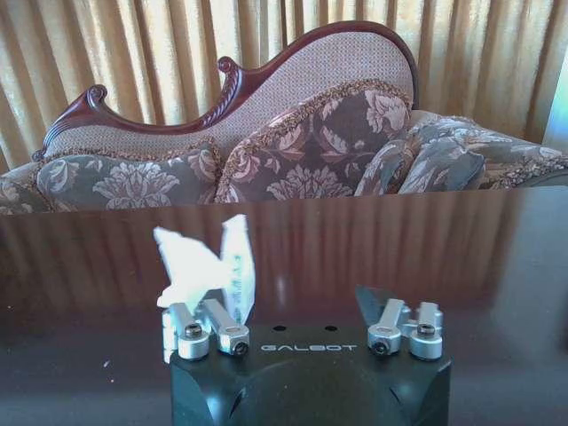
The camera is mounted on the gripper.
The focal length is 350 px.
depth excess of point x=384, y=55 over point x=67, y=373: 4.0 ft
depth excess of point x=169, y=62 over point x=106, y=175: 1.9 ft
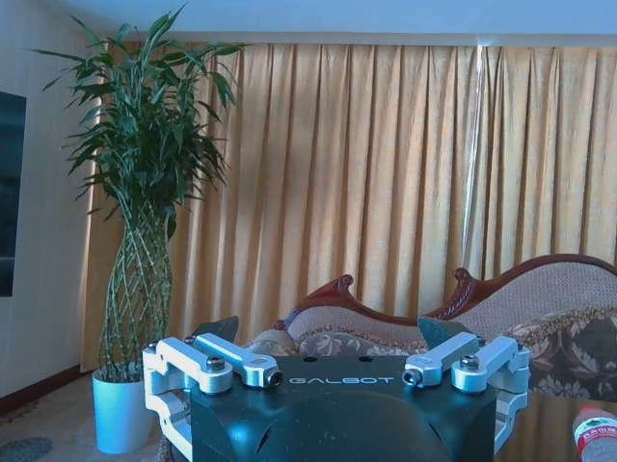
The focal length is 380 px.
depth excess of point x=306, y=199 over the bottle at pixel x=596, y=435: 6.8 ft
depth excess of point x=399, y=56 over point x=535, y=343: 2.9 ft
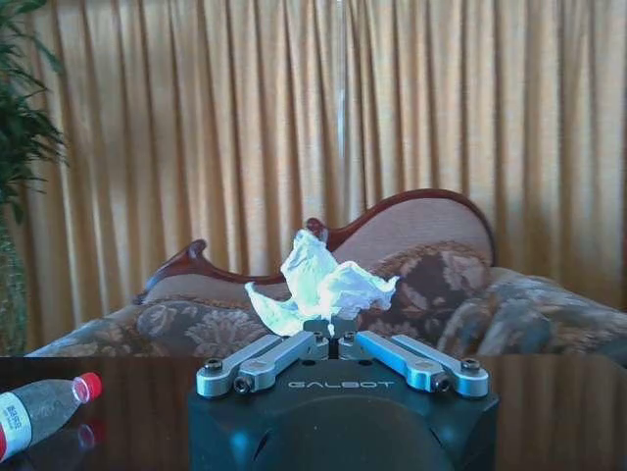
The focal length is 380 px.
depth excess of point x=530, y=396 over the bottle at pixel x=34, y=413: 0.2 ft
